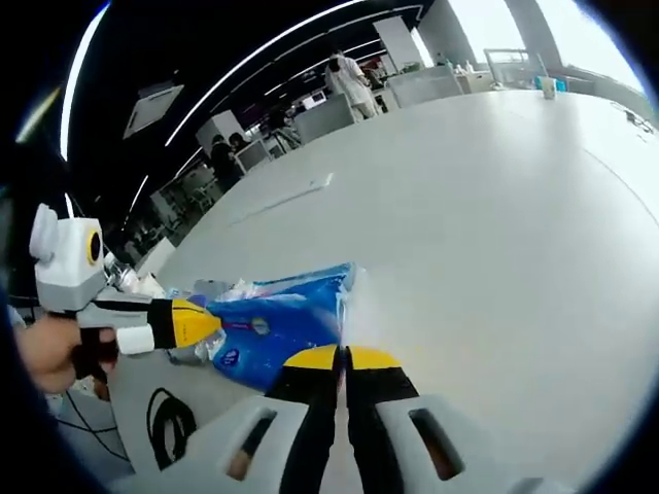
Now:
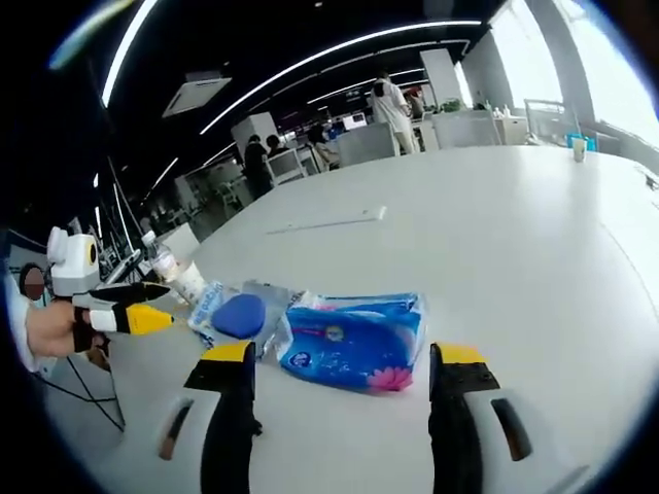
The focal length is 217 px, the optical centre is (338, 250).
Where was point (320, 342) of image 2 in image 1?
[249, 336]
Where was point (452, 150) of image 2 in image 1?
[410, 107]
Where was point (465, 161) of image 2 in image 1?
[424, 113]
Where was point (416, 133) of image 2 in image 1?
[378, 102]
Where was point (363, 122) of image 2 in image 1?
[324, 100]
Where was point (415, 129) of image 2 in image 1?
[377, 98]
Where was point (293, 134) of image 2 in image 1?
[258, 126]
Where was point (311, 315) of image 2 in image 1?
[231, 306]
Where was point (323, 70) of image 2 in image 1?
[277, 58]
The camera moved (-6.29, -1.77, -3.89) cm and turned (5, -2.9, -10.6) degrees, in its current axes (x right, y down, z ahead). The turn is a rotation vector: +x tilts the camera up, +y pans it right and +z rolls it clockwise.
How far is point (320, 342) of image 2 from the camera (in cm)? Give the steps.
Match in image 1: (249, 336)
Lens distortion: too large to triangulate
Estimated depth: about 19.9 cm
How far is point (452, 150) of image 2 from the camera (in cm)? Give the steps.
Match in image 1: (410, 107)
Lens distortion: too large to triangulate
Estimated depth: about 71.8 cm
